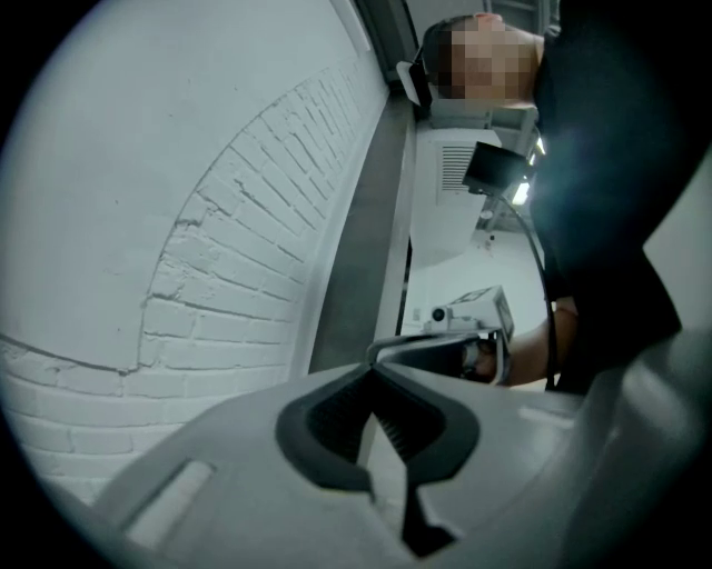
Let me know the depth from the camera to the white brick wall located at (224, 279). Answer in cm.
It's about 28.4 cm away.

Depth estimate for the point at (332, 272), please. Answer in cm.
That's 59.0 cm.

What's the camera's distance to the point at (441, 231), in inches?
About 98.4 in from the camera.

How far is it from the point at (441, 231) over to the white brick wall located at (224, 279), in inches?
Approximately 112.0 in.

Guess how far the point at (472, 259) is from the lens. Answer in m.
The point at (472, 259) sits about 3.227 m away.

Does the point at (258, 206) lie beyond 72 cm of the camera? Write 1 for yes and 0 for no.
0

